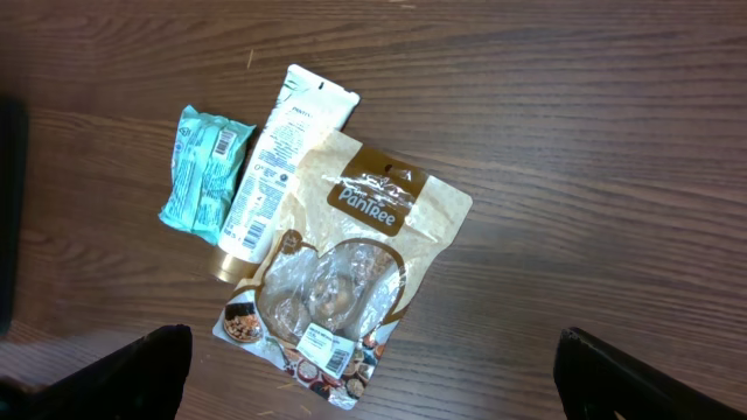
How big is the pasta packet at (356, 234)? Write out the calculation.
Actual size ≈ 22.1 cm
Opposite edges: (280, 368), (398, 161)
Apparent size = √((398 − 280)² + (368 − 161)²) = 238 px
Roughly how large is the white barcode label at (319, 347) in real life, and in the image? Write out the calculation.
Actual size ≈ 4.6 cm
Opposite edges: (301, 338), (347, 361)
Apparent size = √((347 − 301)² + (361 − 338)²) = 51 px
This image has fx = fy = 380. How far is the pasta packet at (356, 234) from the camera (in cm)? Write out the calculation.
Distance from the camera = focal length × actual size ÷ apparent size = 380 × 22.1 ÷ 238 = 35.3 cm
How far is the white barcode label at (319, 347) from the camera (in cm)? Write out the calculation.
Distance from the camera = focal length × actual size ÷ apparent size = 380 × 4.6 ÷ 51 = 34.3 cm
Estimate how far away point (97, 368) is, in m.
0.069
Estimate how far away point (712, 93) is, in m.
0.285
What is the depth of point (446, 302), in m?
0.337
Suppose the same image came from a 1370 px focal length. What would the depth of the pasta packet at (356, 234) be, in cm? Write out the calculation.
Distance from the camera = focal length × actual size ÷ apparent size = 1370 × 22.1 ÷ 238 = 127.2 cm
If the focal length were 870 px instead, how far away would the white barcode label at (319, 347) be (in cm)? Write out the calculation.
Distance from the camera = focal length × actual size ÷ apparent size = 870 × 4.6 ÷ 51 = 78.5 cm
